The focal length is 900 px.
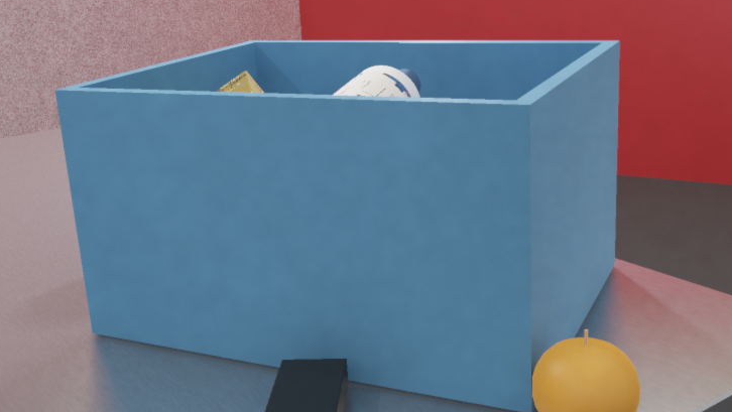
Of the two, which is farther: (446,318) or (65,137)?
(65,137)

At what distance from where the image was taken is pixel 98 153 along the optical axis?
29.19 inches

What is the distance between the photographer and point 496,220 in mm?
605

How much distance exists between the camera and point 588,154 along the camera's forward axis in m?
0.742

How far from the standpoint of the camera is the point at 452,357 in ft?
2.137

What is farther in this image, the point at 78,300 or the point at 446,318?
the point at 78,300

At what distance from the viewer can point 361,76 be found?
0.775 m

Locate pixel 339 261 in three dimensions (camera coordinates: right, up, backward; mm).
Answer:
(-20, -41, -669)

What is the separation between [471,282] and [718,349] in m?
0.232

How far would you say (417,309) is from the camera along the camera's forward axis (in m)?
0.652

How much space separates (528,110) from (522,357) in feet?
0.570

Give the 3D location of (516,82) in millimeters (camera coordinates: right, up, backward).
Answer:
(145, 119, -868)

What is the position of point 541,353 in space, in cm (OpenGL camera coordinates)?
(12.6, -10.5, -65.0)

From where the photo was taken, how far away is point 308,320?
698 millimetres

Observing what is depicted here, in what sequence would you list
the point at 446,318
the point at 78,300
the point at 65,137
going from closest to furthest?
the point at 446,318 < the point at 65,137 < the point at 78,300

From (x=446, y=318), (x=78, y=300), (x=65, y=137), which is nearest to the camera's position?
(x=446, y=318)

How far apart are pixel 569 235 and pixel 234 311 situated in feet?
0.891

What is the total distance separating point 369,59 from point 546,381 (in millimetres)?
445

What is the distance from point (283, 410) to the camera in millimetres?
616

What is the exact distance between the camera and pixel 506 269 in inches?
24.11

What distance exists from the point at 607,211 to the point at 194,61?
422 mm

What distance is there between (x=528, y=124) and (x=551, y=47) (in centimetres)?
29.3
